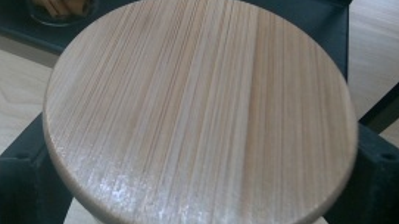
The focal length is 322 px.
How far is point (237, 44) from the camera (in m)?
0.084
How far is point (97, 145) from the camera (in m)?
0.065
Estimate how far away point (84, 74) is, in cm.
7.6
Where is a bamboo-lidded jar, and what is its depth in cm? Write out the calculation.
Location: (200, 120)
Edge pixels: (43, 125), (357, 125)
Span in pixels = 357 − 43 = 314 px
Real span ≈ 6.8 cm
Depth = focal length × real span ÷ span in pixels = 322 × 6.8 ÷ 314 = 7.0 cm
